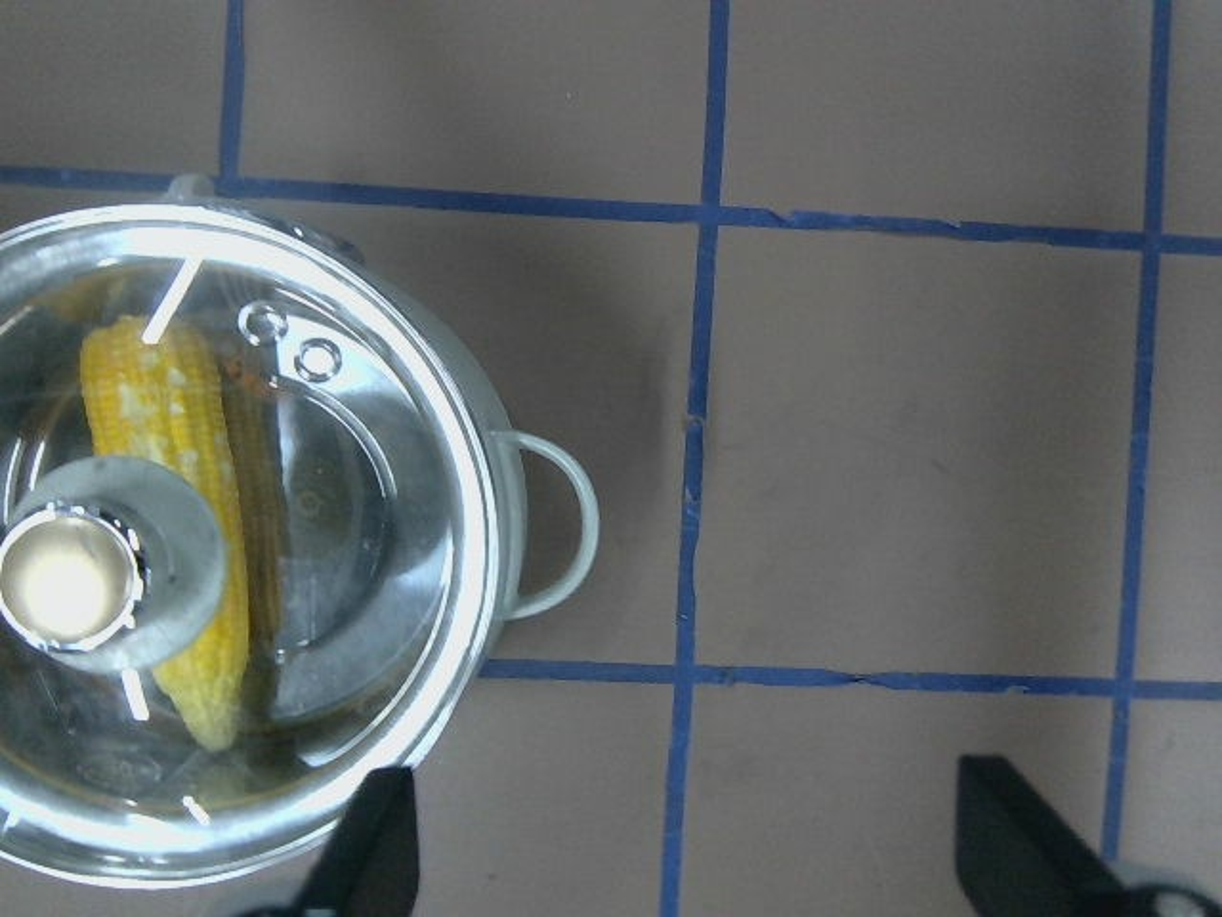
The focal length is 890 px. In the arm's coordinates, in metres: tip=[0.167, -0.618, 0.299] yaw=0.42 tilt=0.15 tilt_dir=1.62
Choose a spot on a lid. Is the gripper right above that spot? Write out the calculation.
Lid: at (252, 558)
Going straight down, the gripper lands at: (610, 589)
Gap right in the image ≈ -0.159 m
Gap up in the image ≈ 0.025 m
Image right, in the arm's axes = (cos(yaw), sin(yaw)) = (cos(0.42), sin(0.42)) = (0.913, 0.408)
Image up, in the arm's axes = (-sin(yaw), cos(yaw)) = (-0.408, 0.913)
Move = gap right * image right + gap up * image up = -0.159 * (0.913, 0.408) + 0.025 * (-0.408, 0.913) = (-0.155, -0.042) m
Target = tip + move = (0.167, -0.618) + (-0.155, -0.042) = (0.012, -0.660) m
Distance to move = sqrt((-0.155)^2 + (-0.042)^2) = 0.161 m
Lined up (within 0.02 m)? 0.161 >= 0.02, so no
